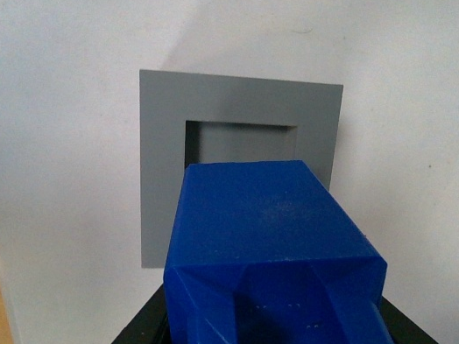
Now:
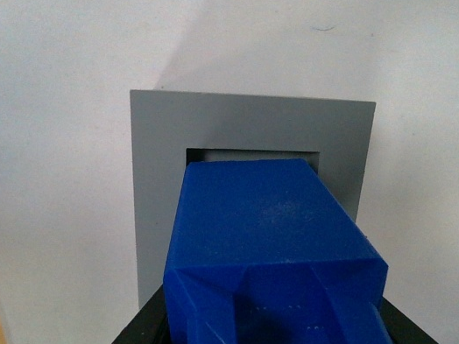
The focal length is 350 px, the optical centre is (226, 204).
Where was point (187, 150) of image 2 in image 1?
[187, 122]
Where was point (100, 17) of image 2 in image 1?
[107, 17]
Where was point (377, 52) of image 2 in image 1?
[349, 53]
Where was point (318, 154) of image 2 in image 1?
[296, 129]
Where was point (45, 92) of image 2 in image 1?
[55, 81]
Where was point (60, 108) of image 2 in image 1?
[69, 96]
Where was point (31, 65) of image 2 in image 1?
[44, 57]
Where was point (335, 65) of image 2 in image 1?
[313, 63]
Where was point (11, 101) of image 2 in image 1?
[25, 89]
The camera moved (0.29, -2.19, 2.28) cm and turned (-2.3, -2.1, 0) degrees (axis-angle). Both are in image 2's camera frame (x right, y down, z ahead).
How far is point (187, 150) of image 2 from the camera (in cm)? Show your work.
Same point in image 1: (187, 122)
Lens distortion: small
Without the rotation = (187, 122) rotated by (2.3, 2.1, 0) degrees = (200, 107)
Disparity in y = 107 - 150 = -43 px
Pixels from centre = 107 - 204 = -97 px
Depth = (focal length * move down - pixels from centre * move ahead) / disparity = (350 * (-2.19) - (-97) * 2.28) / (-43) = (-766.5 - (-221.16)) / (-43) = -545.34 / (-43) = 12.7 cm
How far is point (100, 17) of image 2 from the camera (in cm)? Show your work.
Same point in image 1: (107, 17)
Lens distortion: small
Without the rotation = (107, 17) rotated by (2.3, 2.1, 0) degrees = (119, 1)
Disparity in x = 119 - 100 = 19 px
Pixels from centre = 119 - 226 = -107 px
Depth = (focal length * move right - pixels from centre * move ahead) / disparity = (350 * 0.29 - (-107) * 2.28) / 19 = (101.5 - (-243.96)) / 19 = 345.46 / 19 = 18.2 cm
